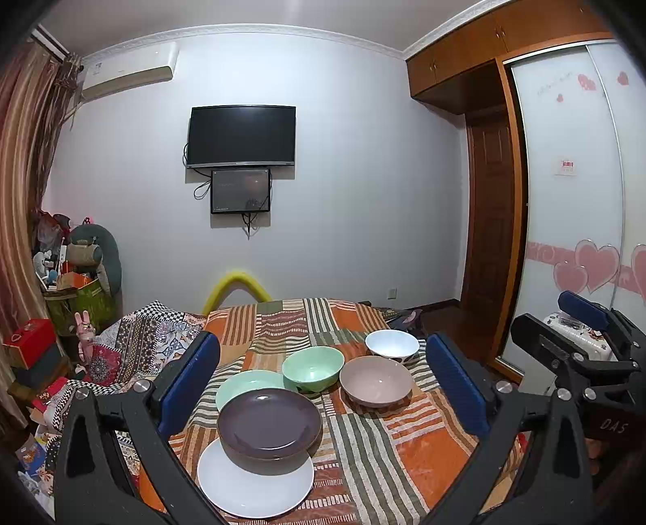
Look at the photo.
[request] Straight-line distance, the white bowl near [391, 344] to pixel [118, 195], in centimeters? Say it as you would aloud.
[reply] one hundred eighty-eight centimetres
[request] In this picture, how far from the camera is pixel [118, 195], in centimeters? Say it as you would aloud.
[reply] one hundred twenty-seven centimetres
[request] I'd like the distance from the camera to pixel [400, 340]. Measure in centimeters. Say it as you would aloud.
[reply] sixty-five centimetres
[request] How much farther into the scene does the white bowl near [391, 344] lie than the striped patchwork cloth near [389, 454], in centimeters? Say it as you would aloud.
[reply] thirty-two centimetres
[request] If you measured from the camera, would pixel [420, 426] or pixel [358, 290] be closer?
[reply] pixel [420, 426]
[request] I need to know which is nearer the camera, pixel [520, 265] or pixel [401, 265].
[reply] pixel [520, 265]
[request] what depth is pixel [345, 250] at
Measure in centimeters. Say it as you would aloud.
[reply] one hundred eighty-nine centimetres
